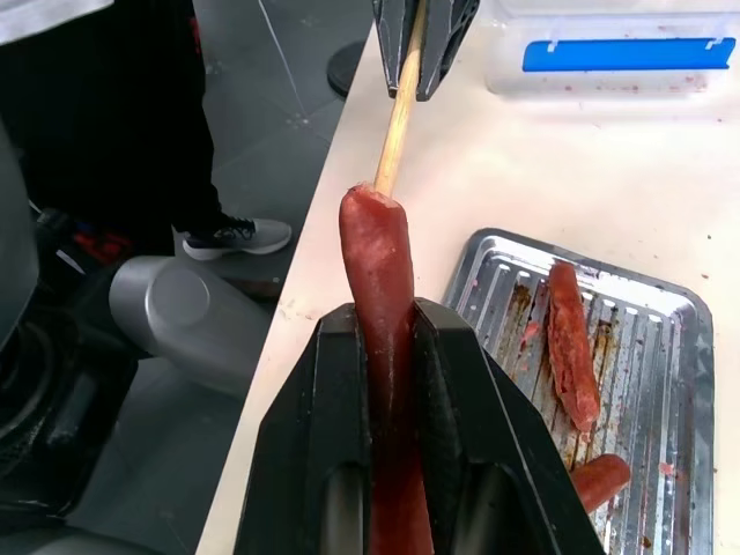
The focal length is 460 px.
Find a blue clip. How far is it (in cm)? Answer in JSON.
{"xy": [613, 52], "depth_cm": 33.1}
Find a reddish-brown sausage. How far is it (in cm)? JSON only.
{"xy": [376, 272], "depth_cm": 8.4}
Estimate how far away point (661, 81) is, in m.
0.363
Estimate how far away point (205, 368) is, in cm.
43.1
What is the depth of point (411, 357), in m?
0.086
